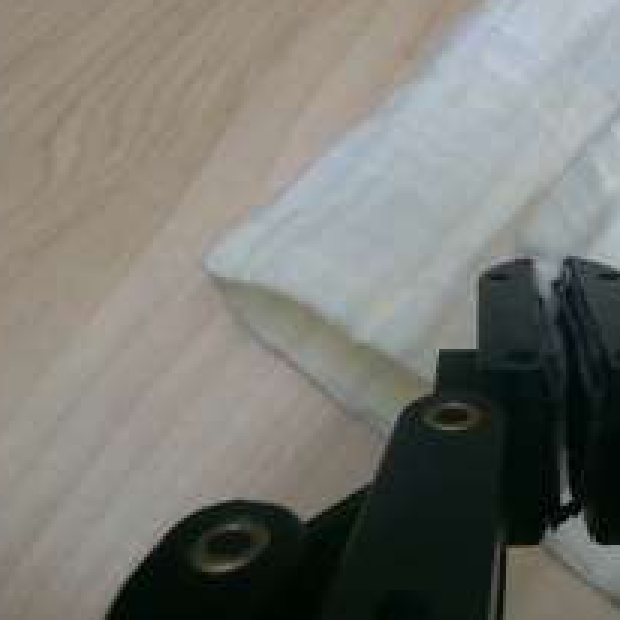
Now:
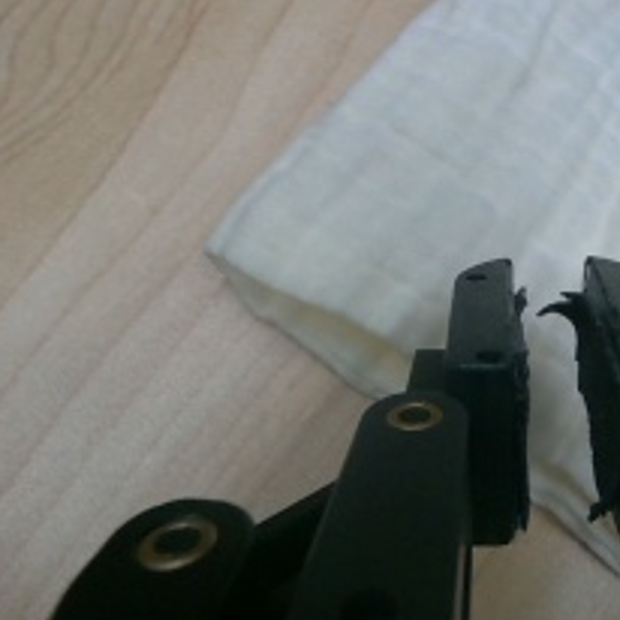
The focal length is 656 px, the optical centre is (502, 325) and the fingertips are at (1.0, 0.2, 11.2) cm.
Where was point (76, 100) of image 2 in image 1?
[134, 171]
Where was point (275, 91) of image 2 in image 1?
[301, 161]
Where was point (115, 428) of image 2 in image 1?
[154, 453]
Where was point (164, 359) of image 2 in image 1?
[198, 394]
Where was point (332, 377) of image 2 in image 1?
[339, 409]
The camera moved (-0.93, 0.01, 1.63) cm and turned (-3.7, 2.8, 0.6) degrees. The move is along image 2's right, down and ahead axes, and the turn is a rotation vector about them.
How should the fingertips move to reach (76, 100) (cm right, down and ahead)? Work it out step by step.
In image 1: (134, 171)
Lens distortion: small
Without the rotation = (134, 171) rotated by (3.7, -2.8, -0.6) degrees = (82, 124)
Parallax in y = 124 - 100 = 24 px
Pixels from centre = 124 - 325 = -201 px
Depth = (focal length * move down - pixels from centre * move ahead) / parallax = (656 * 0.01 - (-201) * 1.63) / 24 = (6.56 - (-327.63)) / 24 = 334.19 / 24 = 13.9 cm
Right of the camera = (x - centre x) * depth / focal length = (76 - 502) * 13.9 / 656 = -9.0 cm
Down from the camera = (y - centre y) * depth / focal length = (100 - 325) * 13.9 / 656 = -4.8 cm
From the fingertips = (right, down, depth) - fingertips = (-9.0, -4.8, 13.9) - (1.0, 0.2, 11.2) = (-10.0, -5.0, 2.7) cm
Is that point where the fingertips would close? no
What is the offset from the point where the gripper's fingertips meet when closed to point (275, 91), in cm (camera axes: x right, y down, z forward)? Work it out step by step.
In image 1: (301, 161)
Lens distortion: small
Without the rotation = (301, 161) rotated by (3.7, -2.8, -0.6) degrees = (259, 114)
Parallax in y = 114 - 91 = 23 px
Pixels from centre = 114 - 325 = -211 px
Depth = (focal length * move down - pixels from centre * move ahead) / parallax = (656 * 0.01 - (-211) * 1.63) / 23 = (6.56 - (-343.93)) / 23 = 350.49 / 23 = 15.2 cm
Right of the camera = (x - centre x) * depth / focal length = (275 - 502) * 15.2 / 656 = -5.3 cm
Down from the camera = (y - centre y) * depth / focal length = (91 - 325) * 15.2 / 656 = -5.4 cm
From the fingertips = (right, down, depth) - fingertips = (-5.3, -5.4, 15.2) - (1.0, 0.2, 11.2) = (-6.3, -5.6, 4.0) cm
Is that point where the fingertips would close? no
